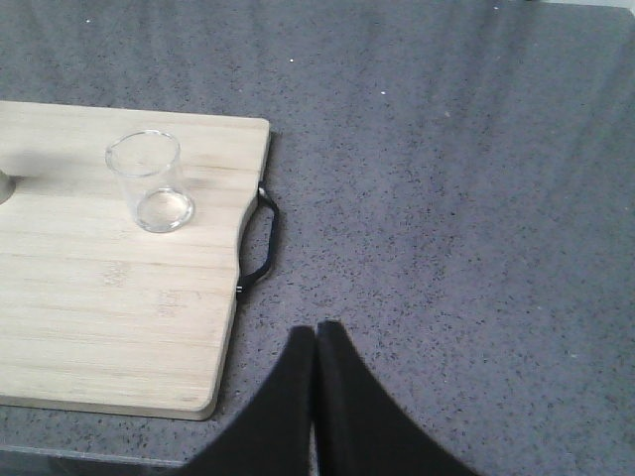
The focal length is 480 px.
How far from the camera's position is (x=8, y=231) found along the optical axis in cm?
36.8

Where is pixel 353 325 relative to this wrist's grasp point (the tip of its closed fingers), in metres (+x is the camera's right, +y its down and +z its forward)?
(0.022, 0.037, 0.222)

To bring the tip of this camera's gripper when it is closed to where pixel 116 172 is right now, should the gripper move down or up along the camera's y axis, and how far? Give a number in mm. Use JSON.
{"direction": "up", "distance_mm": 69}

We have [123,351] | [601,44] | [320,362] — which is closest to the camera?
[320,362]

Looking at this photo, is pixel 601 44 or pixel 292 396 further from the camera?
pixel 601 44

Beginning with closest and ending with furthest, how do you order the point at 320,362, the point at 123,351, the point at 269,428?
the point at 269,428 → the point at 320,362 → the point at 123,351

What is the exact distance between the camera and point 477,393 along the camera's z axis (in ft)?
1.014

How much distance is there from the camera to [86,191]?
15.56 inches

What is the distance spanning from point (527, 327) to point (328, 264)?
14.8 centimetres

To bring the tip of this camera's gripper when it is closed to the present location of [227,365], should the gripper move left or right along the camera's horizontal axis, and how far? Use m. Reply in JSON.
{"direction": "left", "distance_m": 0.062}

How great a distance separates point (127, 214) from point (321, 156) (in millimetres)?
180

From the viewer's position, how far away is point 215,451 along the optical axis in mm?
67

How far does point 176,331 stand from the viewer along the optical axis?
31.3 centimetres

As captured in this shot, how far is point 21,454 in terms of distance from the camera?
0.276m

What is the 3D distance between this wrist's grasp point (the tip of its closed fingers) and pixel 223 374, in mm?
216

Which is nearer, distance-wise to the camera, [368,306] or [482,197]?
[368,306]

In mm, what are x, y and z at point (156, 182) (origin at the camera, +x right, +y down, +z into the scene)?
(-115, -31, 341)

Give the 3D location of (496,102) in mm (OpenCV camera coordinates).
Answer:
(188, -134, 525)

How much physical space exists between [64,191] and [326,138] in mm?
235

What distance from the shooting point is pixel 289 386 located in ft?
0.281

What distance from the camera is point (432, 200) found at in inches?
16.67

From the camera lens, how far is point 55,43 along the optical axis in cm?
57.5

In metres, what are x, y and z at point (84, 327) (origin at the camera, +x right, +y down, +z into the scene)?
(-0.151, 0.064, 0.314)

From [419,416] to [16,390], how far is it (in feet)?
0.783

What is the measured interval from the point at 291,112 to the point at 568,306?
12.24 inches

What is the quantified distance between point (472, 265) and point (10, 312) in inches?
12.89
